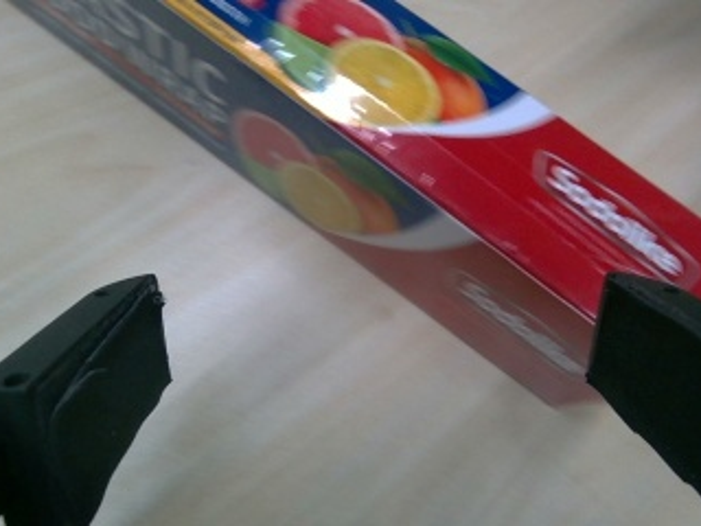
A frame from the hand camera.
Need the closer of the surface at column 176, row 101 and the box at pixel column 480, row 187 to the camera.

The box at pixel column 480, row 187.

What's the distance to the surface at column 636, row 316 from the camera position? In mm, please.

82 mm.

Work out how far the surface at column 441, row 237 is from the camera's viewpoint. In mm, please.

131 mm.

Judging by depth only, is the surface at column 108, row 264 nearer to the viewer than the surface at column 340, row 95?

No.

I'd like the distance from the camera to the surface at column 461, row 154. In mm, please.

126 mm.

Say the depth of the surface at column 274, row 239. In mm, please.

163 mm.

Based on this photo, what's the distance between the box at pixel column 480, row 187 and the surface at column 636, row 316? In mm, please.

54 mm.

